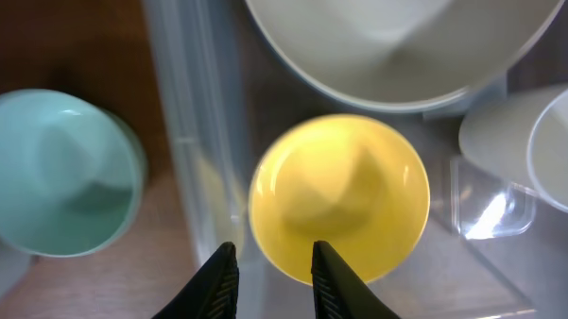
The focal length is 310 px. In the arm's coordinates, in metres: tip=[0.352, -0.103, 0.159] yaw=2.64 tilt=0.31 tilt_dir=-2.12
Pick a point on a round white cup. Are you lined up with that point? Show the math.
Round white cup: pixel (519, 134)
Where the gripper would land: (273, 171)
Offset right in the picture ≈ 0.147 m
Offset up in the picture ≈ 0.033 m
Picture right, in the arm's axes = (cos(yaw), sin(yaw)) = (cos(2.64), sin(2.64)) = (-0.877, 0.481)
Picture up, in the arm's axes = (-sin(yaw), cos(yaw)) = (-0.481, -0.877)
Move = offset right × picture right + offset up × picture up = 0.147 × (-0.877, 0.481) + 0.033 × (-0.481, -0.877) = (-0.145, 0.042) m
Goal = tip + move = (0.352, -0.103) + (-0.145, 0.042) = (0.207, -0.061) m
Length of the move = √((-0.145)² + 0.042²) = 0.151 m
Lined up (within 0.02 m)? 0.151 ≥ 0.02, so no
